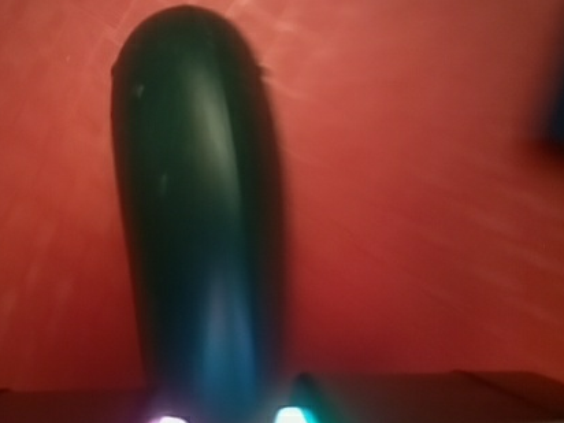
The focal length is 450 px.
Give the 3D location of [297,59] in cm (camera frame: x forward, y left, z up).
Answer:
(9.5, -0.3, 3.1)

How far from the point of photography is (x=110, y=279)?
0.09 m

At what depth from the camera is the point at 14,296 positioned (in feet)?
0.30

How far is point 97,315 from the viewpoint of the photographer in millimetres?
94

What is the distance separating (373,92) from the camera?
9.8cm

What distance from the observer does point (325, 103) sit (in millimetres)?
97

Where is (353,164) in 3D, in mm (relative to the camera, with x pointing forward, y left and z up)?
(99, -15, 10)

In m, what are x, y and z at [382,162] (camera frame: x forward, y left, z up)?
(0.100, -0.021, 0.010)

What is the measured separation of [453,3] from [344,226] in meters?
0.05

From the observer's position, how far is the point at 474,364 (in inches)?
4.26

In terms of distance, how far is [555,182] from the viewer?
106mm

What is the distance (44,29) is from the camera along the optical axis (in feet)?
0.28

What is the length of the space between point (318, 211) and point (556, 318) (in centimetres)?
6.3

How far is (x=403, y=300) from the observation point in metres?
0.10

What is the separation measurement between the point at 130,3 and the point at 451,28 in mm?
65

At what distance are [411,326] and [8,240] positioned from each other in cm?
9.2

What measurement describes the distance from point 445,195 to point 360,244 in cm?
2.1

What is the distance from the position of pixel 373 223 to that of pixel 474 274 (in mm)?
26
